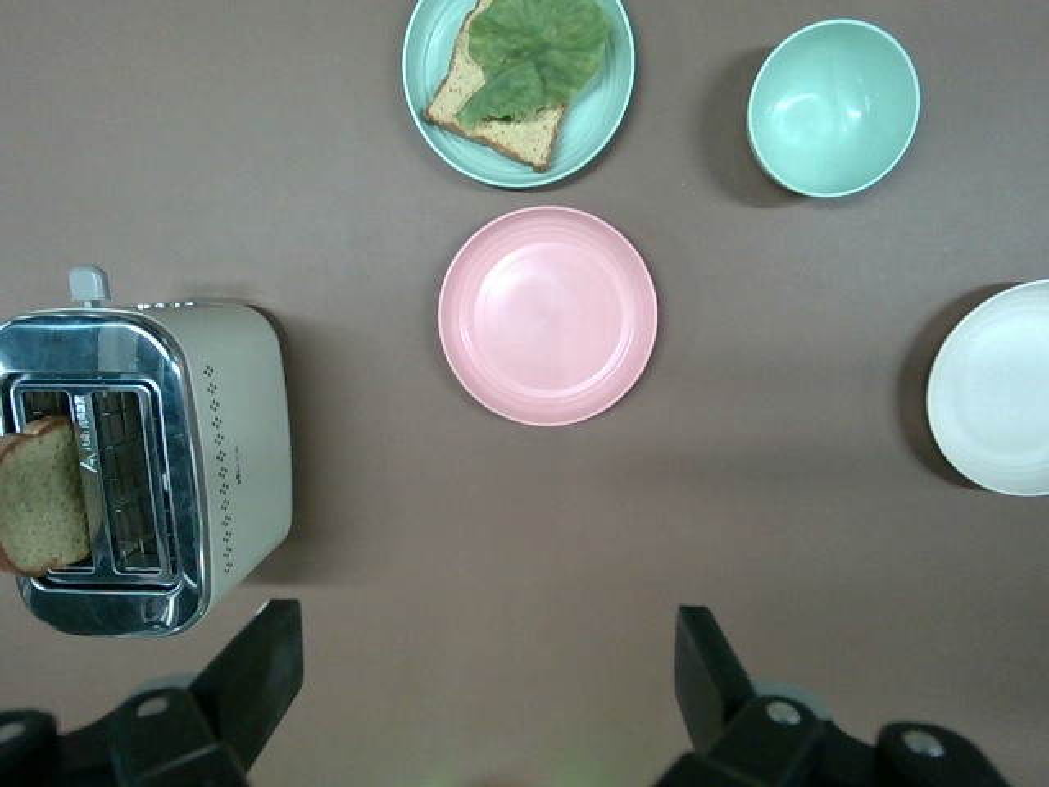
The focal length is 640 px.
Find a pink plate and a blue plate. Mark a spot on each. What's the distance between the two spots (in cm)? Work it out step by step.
Pink plate: at (548, 294), depth ≈ 59.2 cm
Blue plate: at (599, 107), depth ≈ 55.0 cm
Offset across the image ≈ 16.2 cm
Depth offset = 59.2 - 55.0 = 4.2 cm
Distance = sqrt(offset across the image^2 + depth offset^2) = sqrt(16.2^2 + 4.2^2) = 16.7 cm
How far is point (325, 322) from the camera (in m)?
0.606
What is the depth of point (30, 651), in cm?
68.3
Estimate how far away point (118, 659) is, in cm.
68.1
